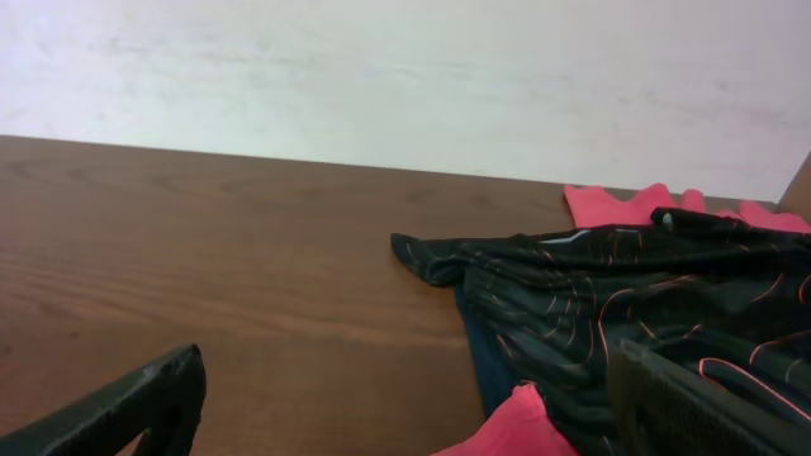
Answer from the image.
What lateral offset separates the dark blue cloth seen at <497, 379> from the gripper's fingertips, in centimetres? The left/right displacement of the dark blue cloth seen at <497, 379> relative to the tool tip is 6.7 centimetres to the right.
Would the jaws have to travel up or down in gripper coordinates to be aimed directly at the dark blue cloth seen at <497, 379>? To aim directly at the dark blue cloth seen at <497, 379>, the end effector must shift, in its own frame, down.
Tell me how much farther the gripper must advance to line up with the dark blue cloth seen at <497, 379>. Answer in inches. Depth-wise, along the approach, the dark blue cloth seen at <497, 379> lies in front of the fingers by 5.9 inches.
